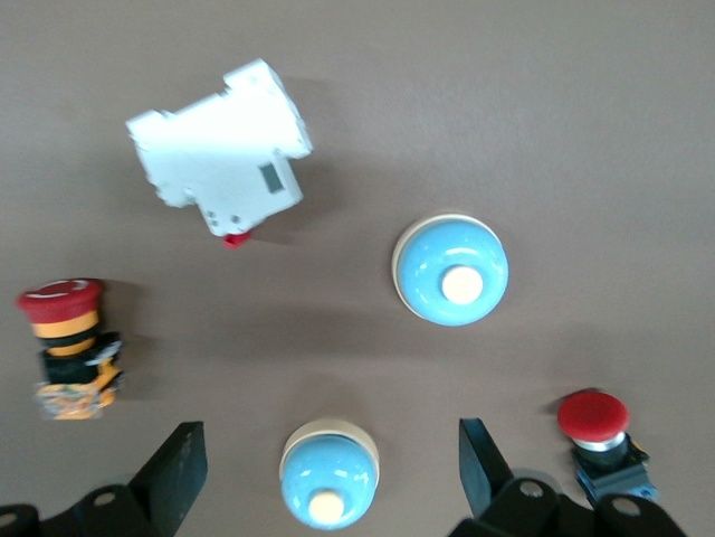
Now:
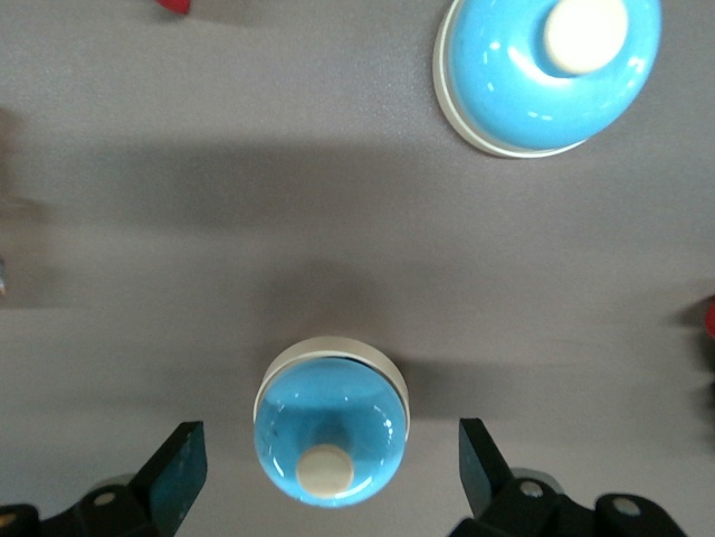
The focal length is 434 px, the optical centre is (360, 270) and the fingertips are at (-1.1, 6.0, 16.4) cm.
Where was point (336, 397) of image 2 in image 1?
[333, 460]
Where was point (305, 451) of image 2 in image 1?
[314, 493]
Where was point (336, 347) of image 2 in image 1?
[332, 427]
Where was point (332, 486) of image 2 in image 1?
[330, 515]
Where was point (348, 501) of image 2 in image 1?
[340, 526]
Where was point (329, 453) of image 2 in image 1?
[328, 494]
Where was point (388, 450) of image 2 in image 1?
[365, 492]
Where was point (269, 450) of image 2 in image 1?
[291, 493]
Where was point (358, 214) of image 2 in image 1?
[348, 348]
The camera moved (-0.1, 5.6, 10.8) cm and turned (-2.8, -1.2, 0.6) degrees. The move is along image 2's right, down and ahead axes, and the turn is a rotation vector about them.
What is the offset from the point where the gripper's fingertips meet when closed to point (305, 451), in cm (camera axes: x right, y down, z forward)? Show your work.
In image 1: (314, 493)
Lens distortion: small
Corrected for the turn = (314, 493) rotated by (2.8, 1.2, -0.6) degrees = (326, 467)
Shift in x = 326 - 305 = 21 px
Pixels from centre = 326 - 360 = -34 px
Depth = (focal length · move right - pixels from centre · move ahead) / shift = (434 · (-0.1) - (-34) · 10.8) / 21 = (-43.4 - (-367.2)) / 21 = 323.8 / 21 = 15.4 cm
Right of the camera = (x - centre x) · depth / focal length = (305 - 360) · 15.4 / 434 = -2.0 cm
Down from the camera = (y - centre y) · depth / focal length = (451 - 270) · 15.4 / 434 = 6.4 cm
Offset = (right, down, depth) - fingertips = (-2.0, 6.4, 15.4) - (-1.1, 6.0, 16.4) = (-0.9, 0.4, -1.0) cm
Between the fingers? yes
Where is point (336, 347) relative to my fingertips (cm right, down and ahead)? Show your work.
In image 1: (332, 427)
Lens distortion: small
Corrected for the turn = (332, 427) rotated by (2.8, 1.2, -0.6) degrees = (343, 403)
Shift in y = 403 - 347 = 56 px
Pixels from centre = 403 - 270 = 133 px
Depth = (focal length · move down - pixels from centre · move ahead) / shift = (434 · 5.6 - 133 · 10.8) / 56 = (2430.4 - 1436.4) / 56 = 994 / 56 = 17.8 cm
Right of the camera = (x - centre x) · depth / focal length = (336 - 360) · 17.8 / 434 = -1.0 cm
Down from the camera = (y - centre y) · depth / focal length = (347 - 270) · 17.8 / 434 = 3.2 cm
Offset = (right, down, depth) - fingertips = (-1.0, 3.2, 17.8) - (-1.1, 6.0, 16.4) = (0.1, -2.8, 1.4) cm
Between the fingers? no
